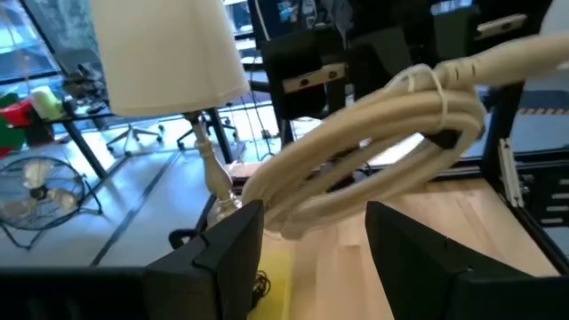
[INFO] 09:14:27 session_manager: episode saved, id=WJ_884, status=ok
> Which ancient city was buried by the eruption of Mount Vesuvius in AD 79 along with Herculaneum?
The city of Pompeii was buried along with Herculaneum.
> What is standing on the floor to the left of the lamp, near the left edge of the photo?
A round fan in a wire cage is standing on the floor there.
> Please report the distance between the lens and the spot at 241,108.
Approx. 11 ft.
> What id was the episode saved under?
The episode was saved under the id WJ_884.
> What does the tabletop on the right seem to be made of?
It seems to be made of light-coloured wood.
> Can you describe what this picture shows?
A robot's black gripper fingers point toward a looped cream-coloured cord or tube in a workshop-like room, with a lamp, a fan, desks and office chairs around it.
